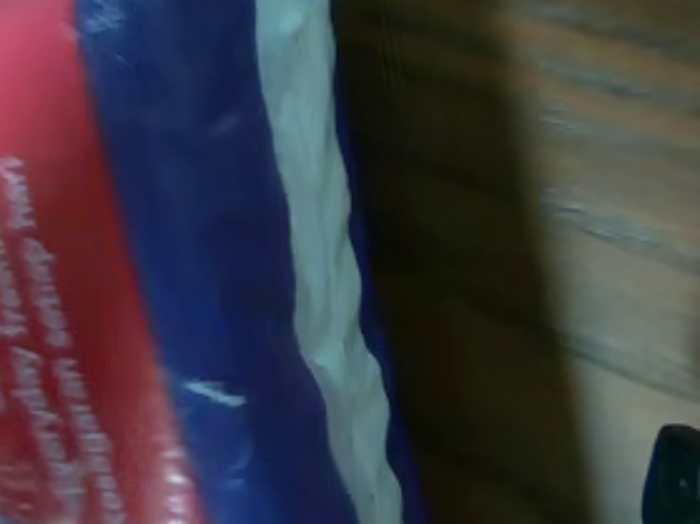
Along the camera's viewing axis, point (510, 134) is 11.2 cm out.
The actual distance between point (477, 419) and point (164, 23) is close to 7.9 cm.
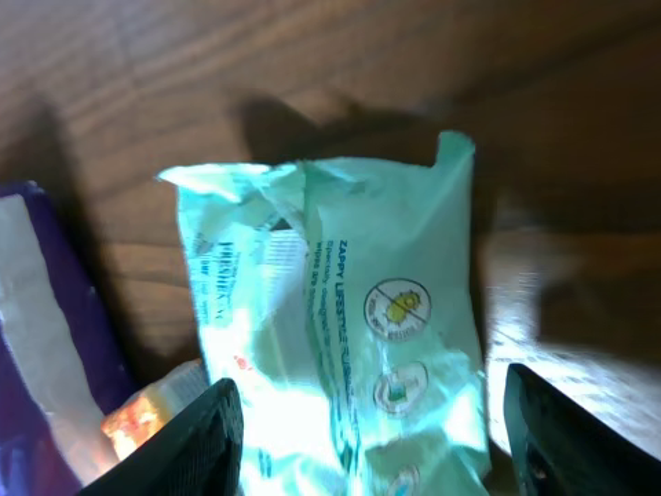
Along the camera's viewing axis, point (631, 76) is 8.1 cm out.
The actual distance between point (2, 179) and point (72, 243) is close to 5.9 cm.
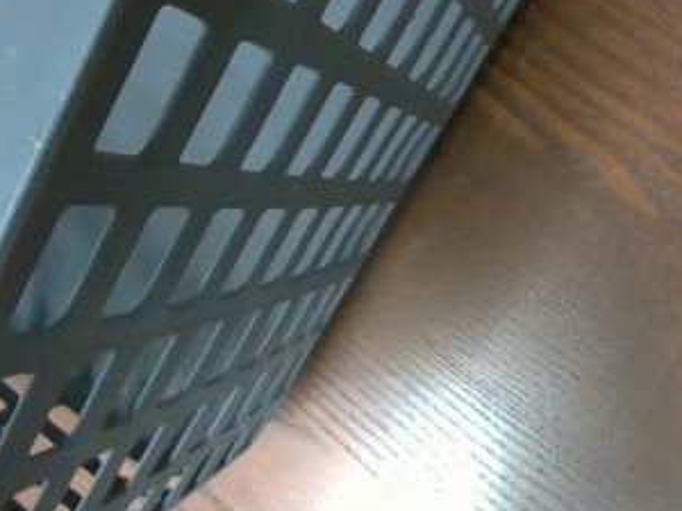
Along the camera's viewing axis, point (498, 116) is 33.8 cm out.
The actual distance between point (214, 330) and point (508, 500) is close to 19.2 cm.
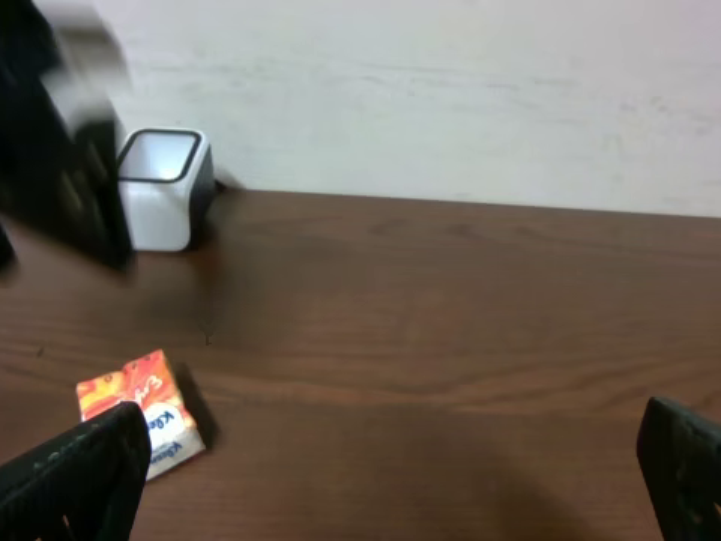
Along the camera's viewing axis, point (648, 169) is 56.8 cm out.
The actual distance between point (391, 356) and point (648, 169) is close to 42.9 cm.
